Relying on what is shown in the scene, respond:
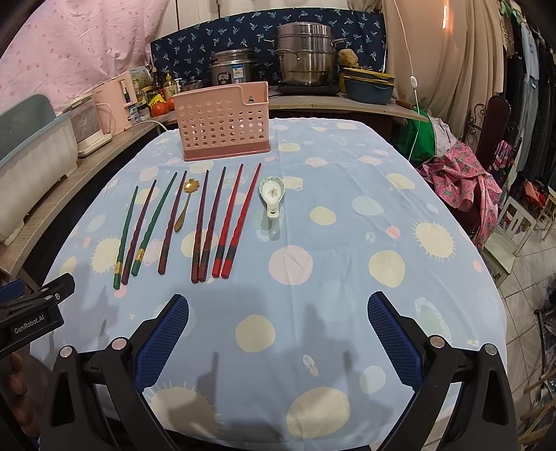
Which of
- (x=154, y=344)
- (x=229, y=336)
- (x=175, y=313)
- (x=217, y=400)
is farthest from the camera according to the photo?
(x=229, y=336)

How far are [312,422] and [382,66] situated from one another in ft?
4.63

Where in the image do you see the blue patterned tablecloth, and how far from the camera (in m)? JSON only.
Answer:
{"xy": [349, 227], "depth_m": 0.263}

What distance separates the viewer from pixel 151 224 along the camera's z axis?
11.13 inches

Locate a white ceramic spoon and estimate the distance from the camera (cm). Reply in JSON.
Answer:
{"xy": [272, 196], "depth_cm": 31.3}

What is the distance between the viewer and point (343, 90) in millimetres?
953

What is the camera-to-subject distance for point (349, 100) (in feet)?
2.67

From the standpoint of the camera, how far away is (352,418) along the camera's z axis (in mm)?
111

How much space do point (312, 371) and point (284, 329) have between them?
0.04 m

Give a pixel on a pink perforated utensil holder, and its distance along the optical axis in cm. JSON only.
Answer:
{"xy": [224, 125], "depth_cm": 38.9}

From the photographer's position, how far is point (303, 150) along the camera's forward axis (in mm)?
435

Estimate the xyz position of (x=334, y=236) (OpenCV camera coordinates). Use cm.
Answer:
(6.6, 1.2, 25.2)

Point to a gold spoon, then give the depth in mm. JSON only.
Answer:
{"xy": [184, 205], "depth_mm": 314}

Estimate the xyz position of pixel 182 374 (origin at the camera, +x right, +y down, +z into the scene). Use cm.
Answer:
(-8.0, 12.3, 14.1)

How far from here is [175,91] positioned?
3.300ft

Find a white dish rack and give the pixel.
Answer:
(27, 155)

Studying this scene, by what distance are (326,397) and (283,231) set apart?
18.4 centimetres

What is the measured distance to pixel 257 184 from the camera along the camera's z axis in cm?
34.3

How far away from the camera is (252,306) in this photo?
191 mm

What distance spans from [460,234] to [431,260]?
0.304 feet

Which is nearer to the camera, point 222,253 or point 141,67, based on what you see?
point 222,253

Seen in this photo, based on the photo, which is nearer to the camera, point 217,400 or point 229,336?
point 217,400
